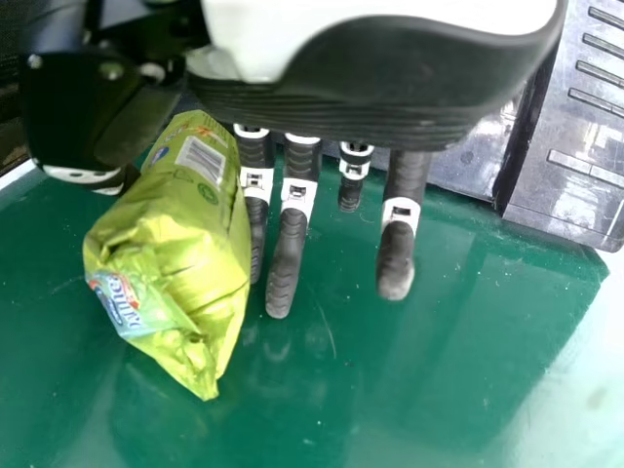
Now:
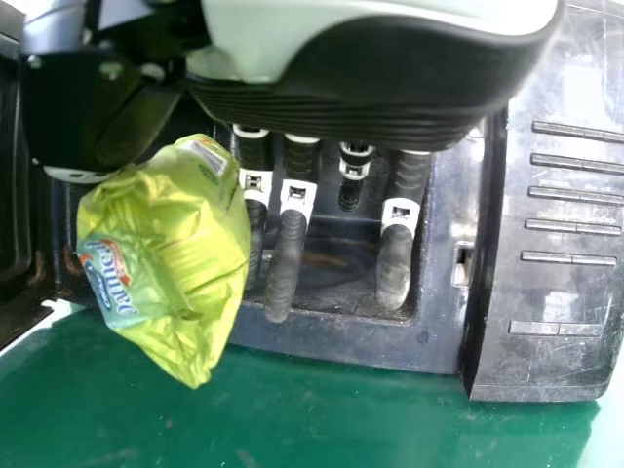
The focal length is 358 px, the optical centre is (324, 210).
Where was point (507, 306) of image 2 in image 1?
[550, 134]
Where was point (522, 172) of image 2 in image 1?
[578, 18]
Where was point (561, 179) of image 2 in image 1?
[610, 35]
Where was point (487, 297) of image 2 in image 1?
[533, 123]
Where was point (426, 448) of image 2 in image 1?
[463, 248]
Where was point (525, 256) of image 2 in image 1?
[570, 92]
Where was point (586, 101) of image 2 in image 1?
out of view
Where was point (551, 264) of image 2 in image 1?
[592, 106]
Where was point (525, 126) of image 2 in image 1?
out of view
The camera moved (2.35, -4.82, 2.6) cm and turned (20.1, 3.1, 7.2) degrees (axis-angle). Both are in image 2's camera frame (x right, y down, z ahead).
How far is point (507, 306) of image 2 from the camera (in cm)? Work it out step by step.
Match in image 1: (550, 134)
Lens distortion: too large to triangulate
Depth: about 18.4 cm
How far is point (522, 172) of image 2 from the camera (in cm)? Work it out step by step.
Match in image 1: (578, 18)
Lens distortion: too large to triangulate
Depth: about 17.5 cm
